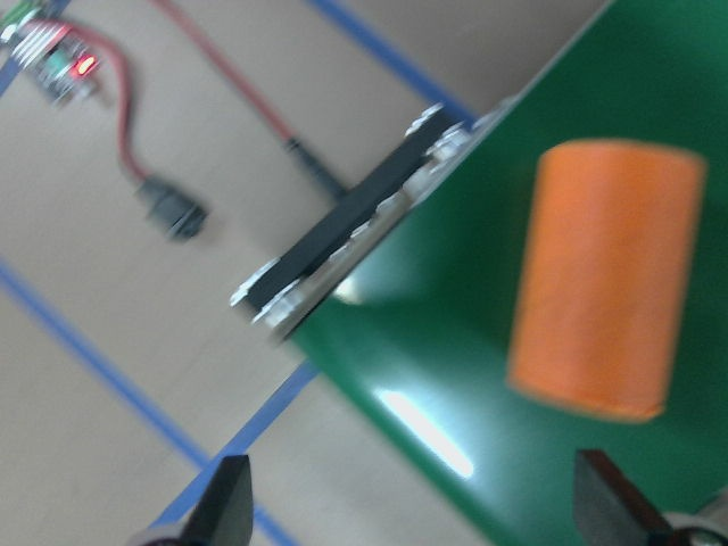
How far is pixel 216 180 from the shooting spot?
29.1cm

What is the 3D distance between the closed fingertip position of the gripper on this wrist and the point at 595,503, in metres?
0.053

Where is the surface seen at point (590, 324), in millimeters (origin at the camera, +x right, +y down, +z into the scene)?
(77, 17, 181)

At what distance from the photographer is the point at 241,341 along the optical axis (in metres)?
0.294

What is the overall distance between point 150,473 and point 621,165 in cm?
29.0

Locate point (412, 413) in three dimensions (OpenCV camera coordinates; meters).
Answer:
(0.018, 0.056, 0.212)

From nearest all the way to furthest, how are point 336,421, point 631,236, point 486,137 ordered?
point 631,236 < point 486,137 < point 336,421

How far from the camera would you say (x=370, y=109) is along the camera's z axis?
0.909 feet

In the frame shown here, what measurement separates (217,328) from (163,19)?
173 millimetres

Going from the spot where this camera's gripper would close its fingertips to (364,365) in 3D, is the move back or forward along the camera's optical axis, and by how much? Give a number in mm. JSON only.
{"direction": "forward", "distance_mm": 53}

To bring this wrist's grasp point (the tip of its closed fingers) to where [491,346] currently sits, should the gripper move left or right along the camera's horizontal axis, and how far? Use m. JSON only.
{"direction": "right", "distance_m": 0.036}

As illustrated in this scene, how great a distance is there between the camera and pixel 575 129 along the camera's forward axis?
0.640 ft

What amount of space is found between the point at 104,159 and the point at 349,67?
149mm

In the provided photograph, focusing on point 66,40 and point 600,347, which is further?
point 66,40

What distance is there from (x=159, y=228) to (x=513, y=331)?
0.203m

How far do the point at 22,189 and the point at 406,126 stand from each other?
22.7 centimetres

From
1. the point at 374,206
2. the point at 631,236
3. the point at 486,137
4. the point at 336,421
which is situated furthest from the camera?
the point at 336,421

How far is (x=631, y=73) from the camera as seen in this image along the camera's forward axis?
19.0cm

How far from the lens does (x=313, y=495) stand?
292 mm

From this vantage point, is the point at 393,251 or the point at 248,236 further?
the point at 248,236

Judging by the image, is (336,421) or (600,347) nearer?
(600,347)

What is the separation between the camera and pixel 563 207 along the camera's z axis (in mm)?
188

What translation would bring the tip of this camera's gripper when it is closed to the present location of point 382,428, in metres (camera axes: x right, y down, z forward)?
(-0.006, 0.006, 0.057)

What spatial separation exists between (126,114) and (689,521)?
1.038ft

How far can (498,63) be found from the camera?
26.7 centimetres

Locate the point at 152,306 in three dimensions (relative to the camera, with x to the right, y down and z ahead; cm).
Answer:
(-12.2, 1.8, 30.0)

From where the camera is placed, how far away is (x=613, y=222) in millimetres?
179
